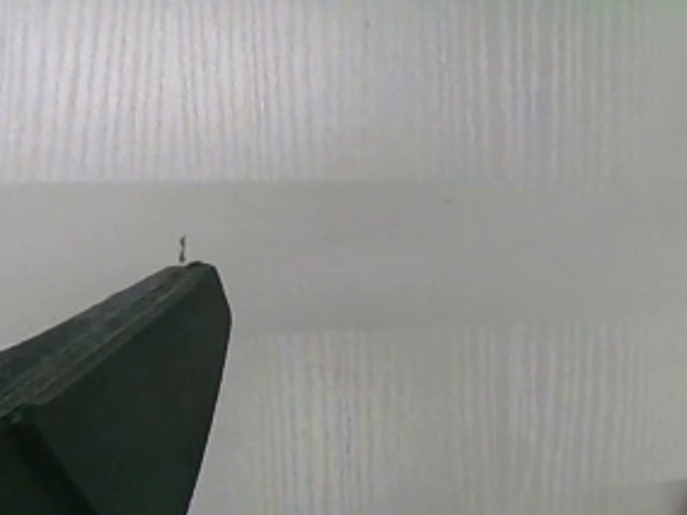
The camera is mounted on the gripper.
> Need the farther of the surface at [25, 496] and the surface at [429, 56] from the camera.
It would be the surface at [429, 56].
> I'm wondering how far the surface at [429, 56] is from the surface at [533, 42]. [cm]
approx 3.6 centimetres
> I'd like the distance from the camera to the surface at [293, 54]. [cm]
30.2 centimetres.
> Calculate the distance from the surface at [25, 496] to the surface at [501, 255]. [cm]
Estimated: 23.7 centimetres.
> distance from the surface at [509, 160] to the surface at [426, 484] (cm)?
11.0 centimetres
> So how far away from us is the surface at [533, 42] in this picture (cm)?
Around 31.0 centimetres.
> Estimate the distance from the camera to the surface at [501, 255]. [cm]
About 31.5 centimetres from the camera.
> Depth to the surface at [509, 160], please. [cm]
The depth is 31.2 centimetres.
